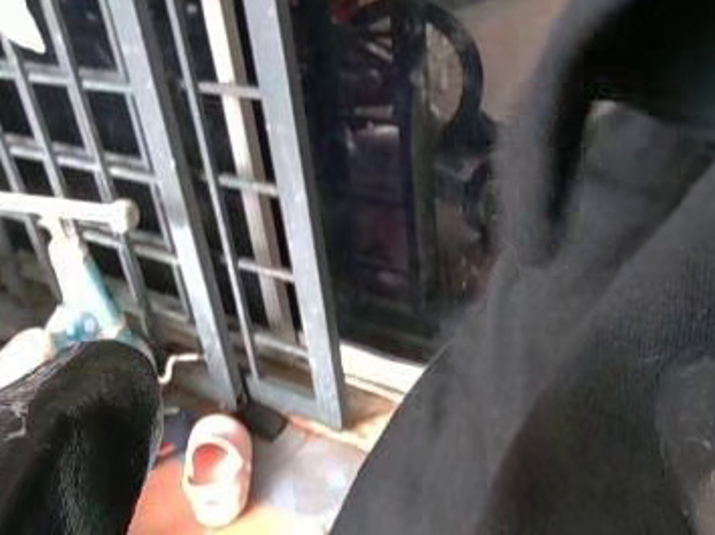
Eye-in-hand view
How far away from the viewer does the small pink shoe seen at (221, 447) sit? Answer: Estimated at 115 centimeters.
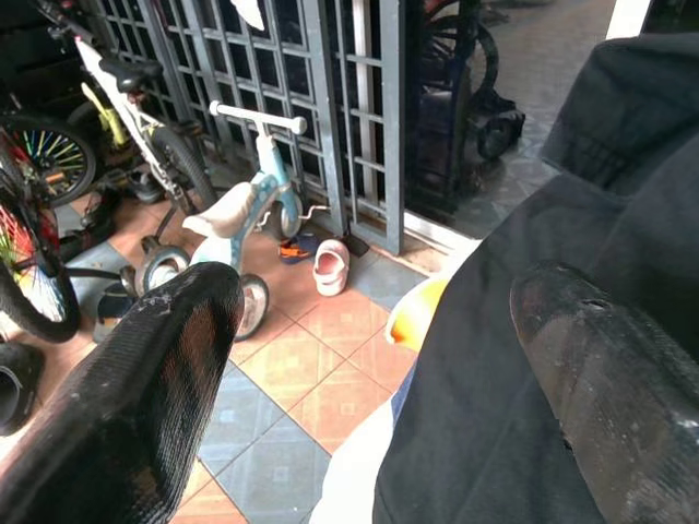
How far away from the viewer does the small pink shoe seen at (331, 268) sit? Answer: Estimated at 120 centimeters.
